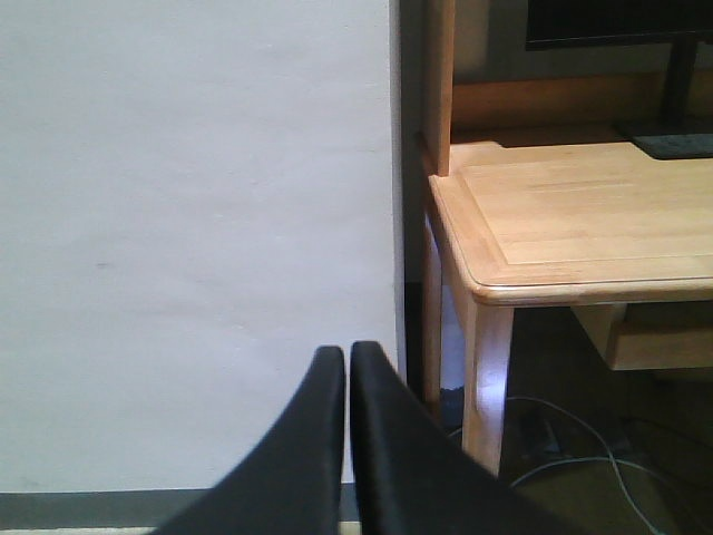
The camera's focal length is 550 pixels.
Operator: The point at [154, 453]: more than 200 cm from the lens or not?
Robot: no
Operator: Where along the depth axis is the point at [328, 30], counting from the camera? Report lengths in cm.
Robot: 69.6 cm.
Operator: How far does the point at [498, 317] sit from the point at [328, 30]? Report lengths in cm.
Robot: Roughly 40.7 cm.
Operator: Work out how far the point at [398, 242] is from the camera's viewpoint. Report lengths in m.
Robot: 0.827 m or so.
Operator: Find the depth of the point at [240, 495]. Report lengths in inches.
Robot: The camera is 2.6 in from the point at [240, 495].
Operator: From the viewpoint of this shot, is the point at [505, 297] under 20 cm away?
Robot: no
